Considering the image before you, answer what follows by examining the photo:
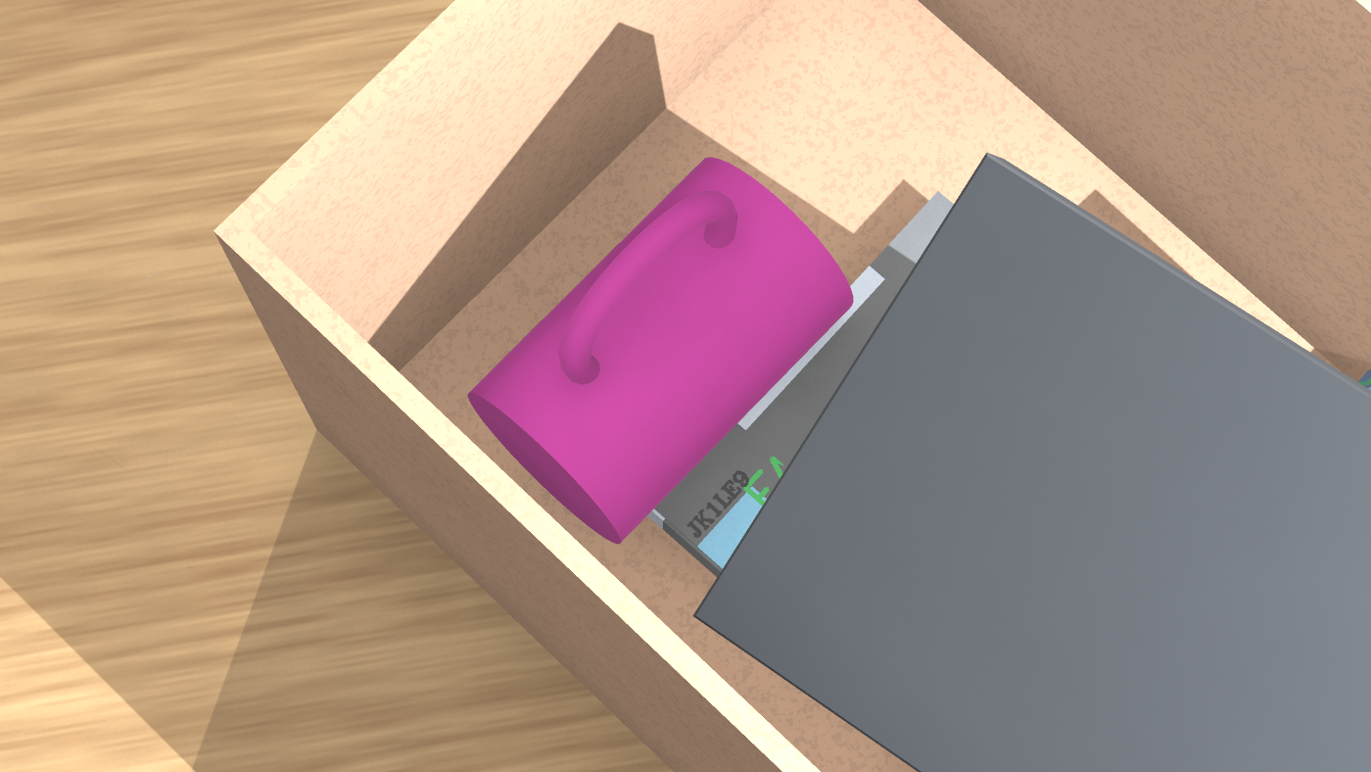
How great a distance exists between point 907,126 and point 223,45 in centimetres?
24.0

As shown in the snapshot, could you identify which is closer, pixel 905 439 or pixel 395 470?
pixel 905 439

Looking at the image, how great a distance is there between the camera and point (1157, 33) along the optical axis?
823 mm

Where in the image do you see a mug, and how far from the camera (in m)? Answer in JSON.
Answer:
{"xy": [663, 348], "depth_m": 0.845}

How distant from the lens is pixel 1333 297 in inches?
34.40

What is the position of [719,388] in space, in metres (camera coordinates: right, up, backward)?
(0.011, -0.001, -0.853)

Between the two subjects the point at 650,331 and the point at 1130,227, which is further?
the point at 1130,227

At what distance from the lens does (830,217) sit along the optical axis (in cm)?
92.7

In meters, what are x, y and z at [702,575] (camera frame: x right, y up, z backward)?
(0.006, -0.063, -0.896)

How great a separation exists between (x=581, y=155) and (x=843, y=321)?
4.07 inches

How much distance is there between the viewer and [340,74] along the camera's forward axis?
0.941 m

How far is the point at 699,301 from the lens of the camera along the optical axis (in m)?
0.848

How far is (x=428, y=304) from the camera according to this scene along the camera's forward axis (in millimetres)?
880

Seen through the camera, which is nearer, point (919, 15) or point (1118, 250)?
point (1118, 250)

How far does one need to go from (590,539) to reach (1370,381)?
257 millimetres

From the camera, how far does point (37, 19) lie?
94.5 centimetres

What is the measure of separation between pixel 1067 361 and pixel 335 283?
8.65 inches

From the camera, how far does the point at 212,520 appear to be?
0.902 metres
